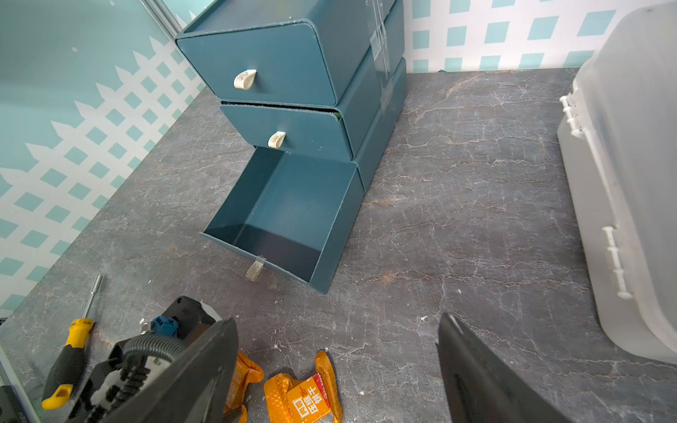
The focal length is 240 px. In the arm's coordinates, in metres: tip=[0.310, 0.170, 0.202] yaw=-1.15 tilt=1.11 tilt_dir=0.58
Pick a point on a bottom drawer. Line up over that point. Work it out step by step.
Bottom drawer: pixel (286, 205)
Spot straight below the gripper: (389, 369)
Error right in the image ~ -0.141 m
Error up in the image ~ 0.213 m
Image right, in the arm's axes = (cos(yaw), sin(yaw)) = (cos(-1.15), sin(-1.15)) = (0.408, -0.913)
Image up, in the arm's axes = (-sin(yaw), cos(yaw)) = (0.913, 0.408)
Move = error right * image right + error up * image up = -0.141 * (0.408, -0.913) + 0.213 * (0.913, 0.408) = (0.137, 0.216) m
Target = tip + move = (0.310, 0.170) + (0.137, 0.216) = (0.447, 0.386) m
Length of the move = sqrt(0.137**2 + 0.216**2) = 0.256 m
Lined up already (within 0.02 m)? 0.256 >= 0.02, so no
